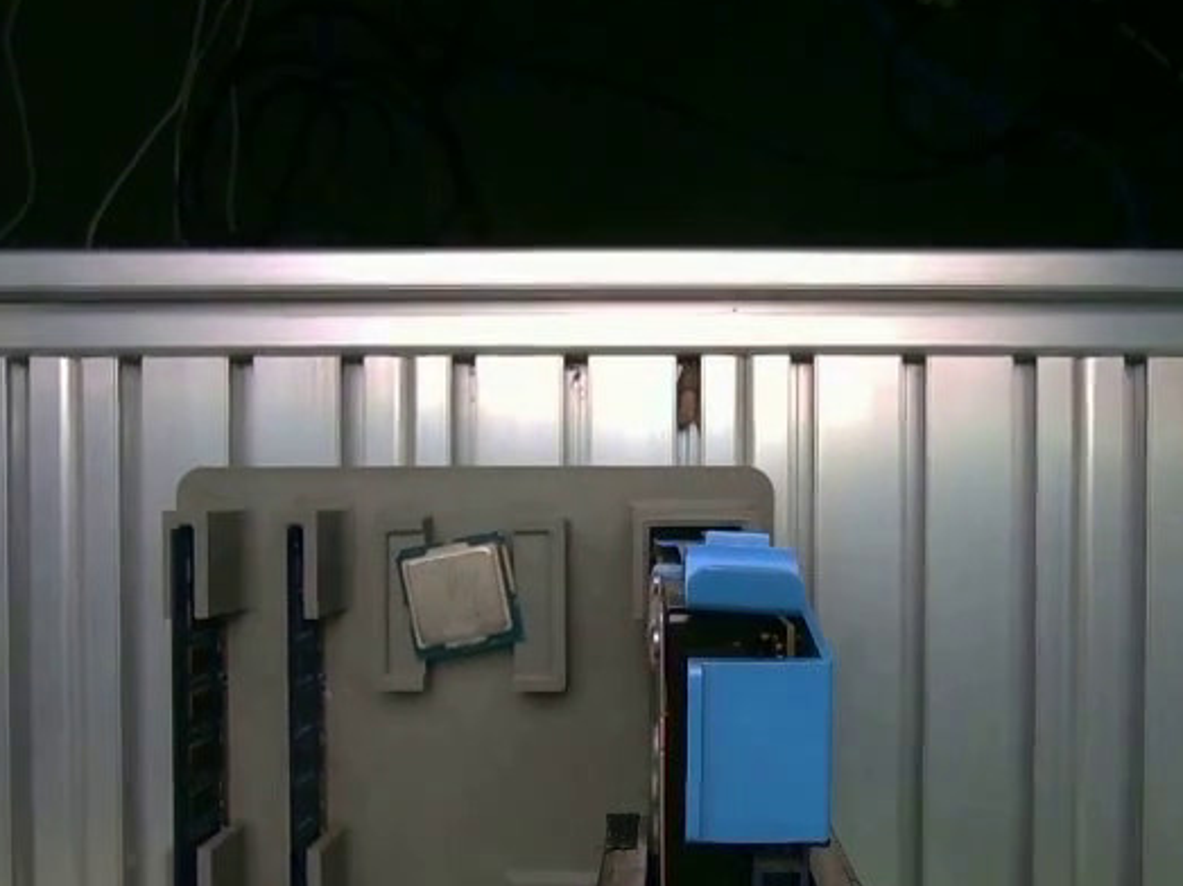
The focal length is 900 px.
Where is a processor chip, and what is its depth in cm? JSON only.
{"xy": [460, 593], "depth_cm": 29.6}
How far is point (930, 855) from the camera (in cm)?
31.9
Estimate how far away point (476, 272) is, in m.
0.31
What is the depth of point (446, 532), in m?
0.30
